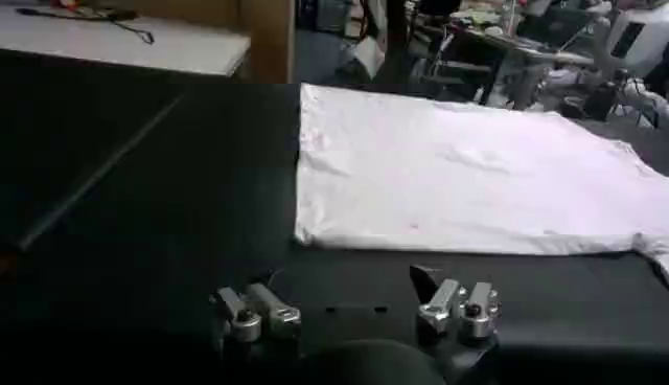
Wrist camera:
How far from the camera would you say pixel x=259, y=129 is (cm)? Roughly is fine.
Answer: 55 centimeters
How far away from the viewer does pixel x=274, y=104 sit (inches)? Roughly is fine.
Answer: 26 inches
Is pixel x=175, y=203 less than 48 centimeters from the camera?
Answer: Yes
